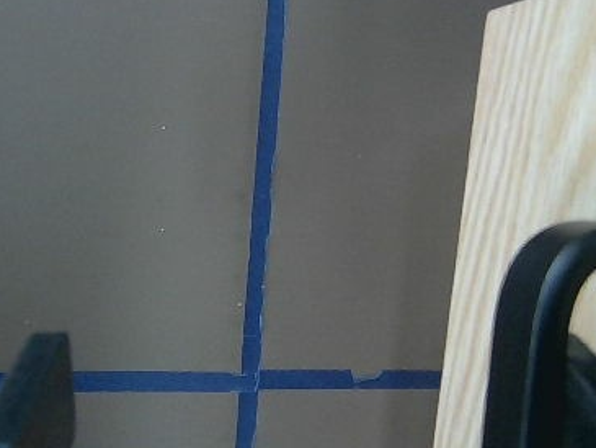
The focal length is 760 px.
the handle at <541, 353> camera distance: 13.9 centimeters
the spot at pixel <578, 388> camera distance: 13.0 centimeters
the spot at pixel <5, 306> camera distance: 34.7 centimeters
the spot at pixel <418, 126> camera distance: 39.8 centimeters
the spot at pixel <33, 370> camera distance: 12.7 centimeters
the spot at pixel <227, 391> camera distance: 38.2 centimeters
